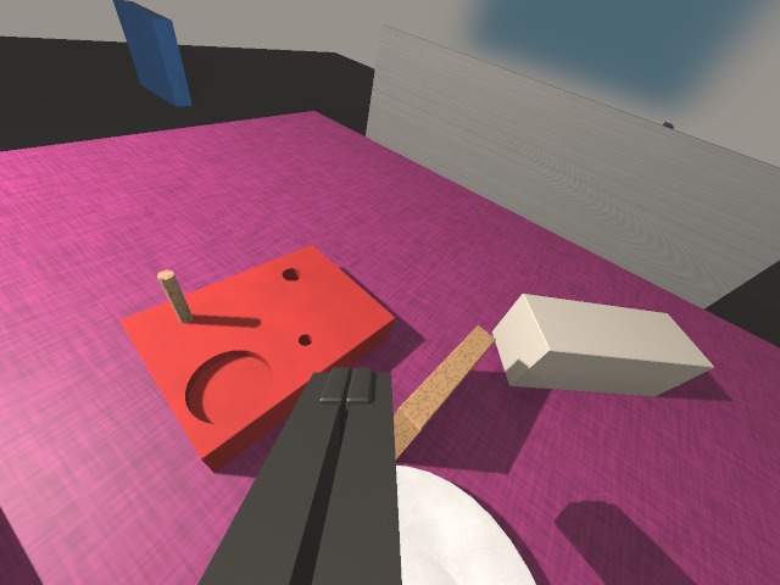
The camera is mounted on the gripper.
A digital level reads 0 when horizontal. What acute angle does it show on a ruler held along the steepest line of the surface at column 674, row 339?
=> 0°
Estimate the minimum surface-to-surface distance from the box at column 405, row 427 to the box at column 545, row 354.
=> 5 centimeters
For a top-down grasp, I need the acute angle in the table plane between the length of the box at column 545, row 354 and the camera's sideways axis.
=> 2°
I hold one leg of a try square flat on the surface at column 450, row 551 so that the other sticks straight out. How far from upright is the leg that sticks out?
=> 24°
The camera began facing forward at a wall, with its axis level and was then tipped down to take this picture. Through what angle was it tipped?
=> 45°
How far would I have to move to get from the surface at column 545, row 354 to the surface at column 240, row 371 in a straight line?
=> 24 centimeters
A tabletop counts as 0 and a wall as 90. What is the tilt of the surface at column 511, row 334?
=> 90°
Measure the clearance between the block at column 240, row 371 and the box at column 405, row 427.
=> 6 centimeters
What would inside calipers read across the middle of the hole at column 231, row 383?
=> 5 centimeters
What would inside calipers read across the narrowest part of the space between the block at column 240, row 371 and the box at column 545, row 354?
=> 12 centimeters
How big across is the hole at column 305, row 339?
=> 1 centimeter
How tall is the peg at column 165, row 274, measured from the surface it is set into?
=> 5 centimeters
